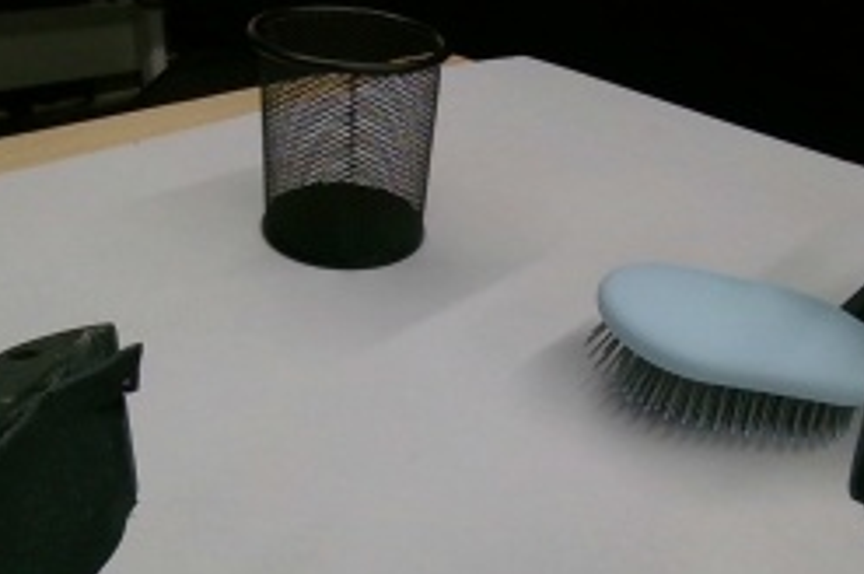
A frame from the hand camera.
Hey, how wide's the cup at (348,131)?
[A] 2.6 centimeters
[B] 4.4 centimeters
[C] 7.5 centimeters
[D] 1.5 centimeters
[C] 7.5 centimeters
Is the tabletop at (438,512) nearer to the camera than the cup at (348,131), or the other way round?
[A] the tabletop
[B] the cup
[A] the tabletop
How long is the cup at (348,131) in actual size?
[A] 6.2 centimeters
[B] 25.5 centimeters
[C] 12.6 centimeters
[C] 12.6 centimeters
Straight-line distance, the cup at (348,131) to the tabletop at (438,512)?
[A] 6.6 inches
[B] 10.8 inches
[A] 6.6 inches
